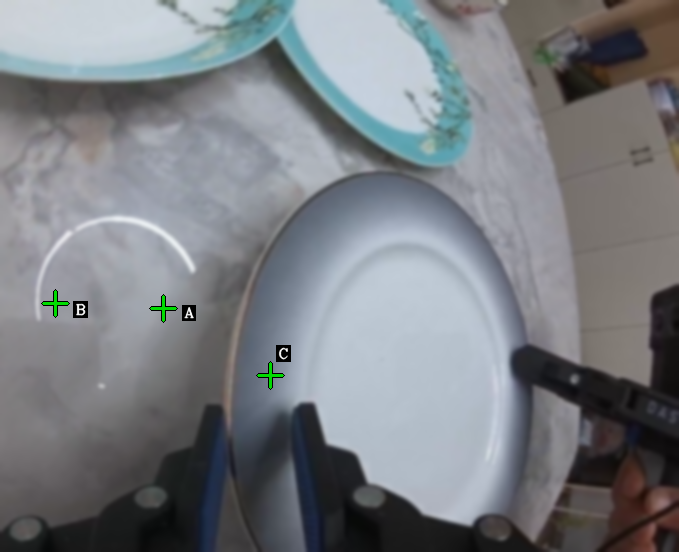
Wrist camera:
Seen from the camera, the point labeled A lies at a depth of 0.166 m.
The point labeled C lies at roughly 0.143 m from the camera.
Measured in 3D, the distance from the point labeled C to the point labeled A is 0.060 m.
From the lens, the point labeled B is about 0.136 m away.
